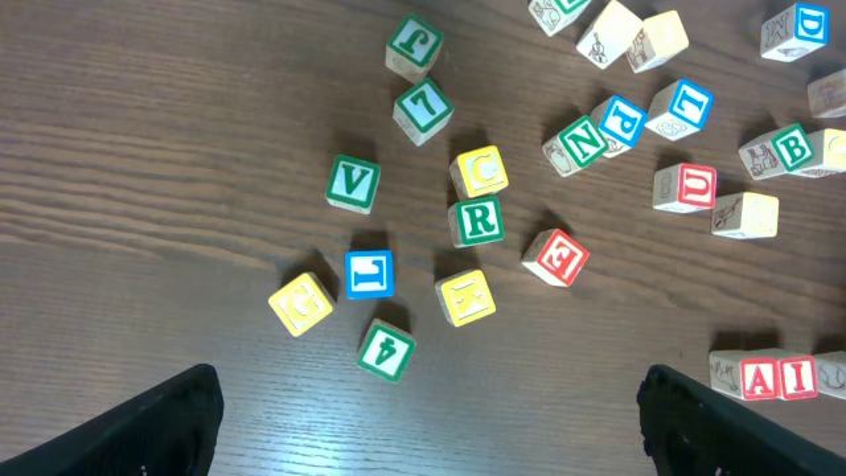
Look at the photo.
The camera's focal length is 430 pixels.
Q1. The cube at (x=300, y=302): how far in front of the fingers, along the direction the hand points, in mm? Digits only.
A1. 155

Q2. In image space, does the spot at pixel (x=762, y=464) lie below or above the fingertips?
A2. below

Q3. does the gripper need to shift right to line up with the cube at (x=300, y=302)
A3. no

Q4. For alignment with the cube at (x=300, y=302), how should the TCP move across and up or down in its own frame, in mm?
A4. left by 79 and down by 83

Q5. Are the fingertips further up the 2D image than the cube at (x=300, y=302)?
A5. no

